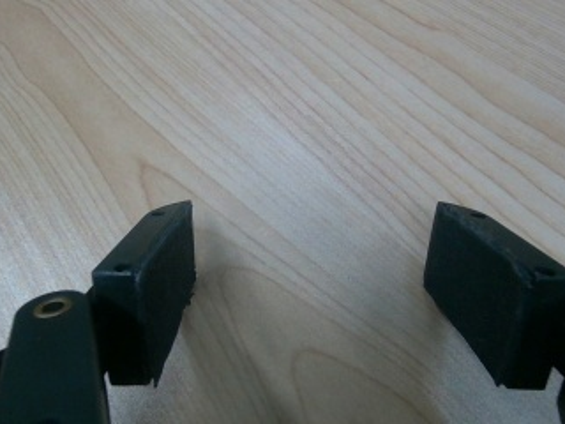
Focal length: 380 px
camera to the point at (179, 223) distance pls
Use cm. 8.4cm
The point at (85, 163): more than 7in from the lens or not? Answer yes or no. no
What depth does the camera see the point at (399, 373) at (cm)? 9.6cm
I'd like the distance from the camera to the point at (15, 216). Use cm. 11.6cm
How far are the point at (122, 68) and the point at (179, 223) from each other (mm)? 98mm
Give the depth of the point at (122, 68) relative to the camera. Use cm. 15.0cm
